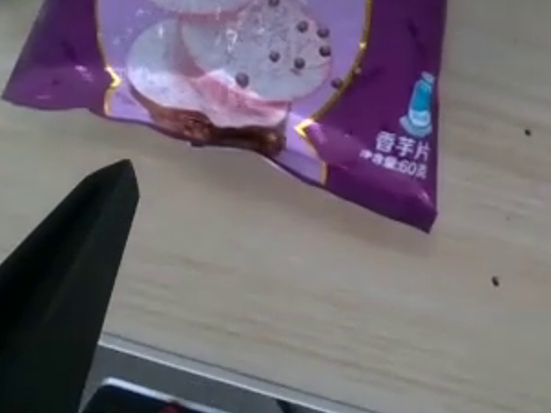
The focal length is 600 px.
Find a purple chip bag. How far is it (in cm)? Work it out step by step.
Location: (239, 28)
Edge pixels: (41, 15), (440, 51)
Span in the image = sqrt((440 - 41)^2 + (51 - 15)^2) = 401 px
Physical span: about 14.2 cm
Distance = focal length * physical span / span in the image = 600 * 14.2 / 401 = 21.2 cm
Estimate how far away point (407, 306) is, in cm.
23.7
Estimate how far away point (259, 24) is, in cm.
19.4
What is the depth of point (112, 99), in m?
0.213
